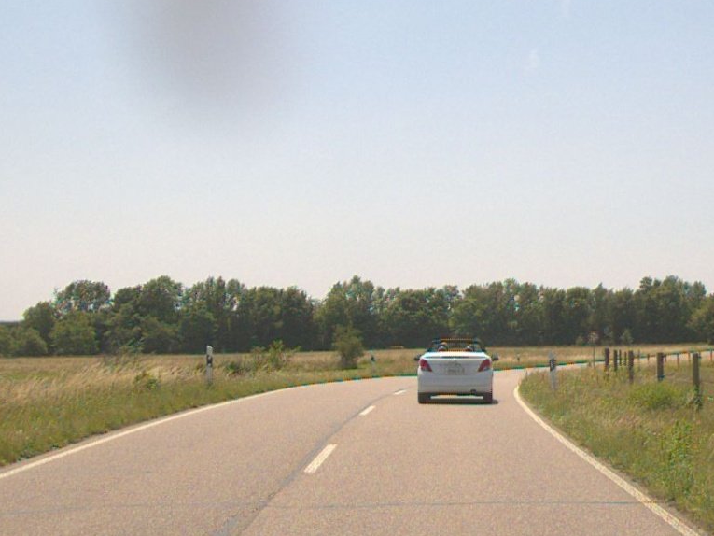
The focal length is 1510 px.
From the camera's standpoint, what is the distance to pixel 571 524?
11707mm

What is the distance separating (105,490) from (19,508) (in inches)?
58.4

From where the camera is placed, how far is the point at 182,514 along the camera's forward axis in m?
12.5

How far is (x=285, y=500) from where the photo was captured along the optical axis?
13460mm

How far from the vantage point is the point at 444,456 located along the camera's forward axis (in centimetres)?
1823

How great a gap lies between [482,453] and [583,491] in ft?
15.0

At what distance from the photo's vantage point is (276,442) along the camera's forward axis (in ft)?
67.4

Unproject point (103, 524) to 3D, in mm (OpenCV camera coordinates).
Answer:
(-1999, 1931, 12045)

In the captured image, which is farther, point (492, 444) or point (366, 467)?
point (492, 444)

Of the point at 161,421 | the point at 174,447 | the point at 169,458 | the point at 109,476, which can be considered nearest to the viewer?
the point at 109,476

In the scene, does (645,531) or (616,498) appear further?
(616,498)

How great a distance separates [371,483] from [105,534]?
13.7 ft

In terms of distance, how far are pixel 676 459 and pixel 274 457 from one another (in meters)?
5.51

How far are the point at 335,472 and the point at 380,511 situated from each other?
353 centimetres

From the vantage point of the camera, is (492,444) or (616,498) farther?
(492,444)

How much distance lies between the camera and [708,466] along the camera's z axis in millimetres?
15155

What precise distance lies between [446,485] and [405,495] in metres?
1.05

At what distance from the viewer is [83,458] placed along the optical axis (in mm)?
18360

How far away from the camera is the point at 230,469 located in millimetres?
16528

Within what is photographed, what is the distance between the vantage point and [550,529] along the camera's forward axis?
11.4 metres

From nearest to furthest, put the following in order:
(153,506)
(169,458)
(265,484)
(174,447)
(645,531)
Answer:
(645,531)
(153,506)
(265,484)
(169,458)
(174,447)

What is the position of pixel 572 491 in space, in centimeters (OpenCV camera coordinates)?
(205, 202, 1416)

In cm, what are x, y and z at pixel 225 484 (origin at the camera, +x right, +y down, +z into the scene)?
(-130, 206, 1512)
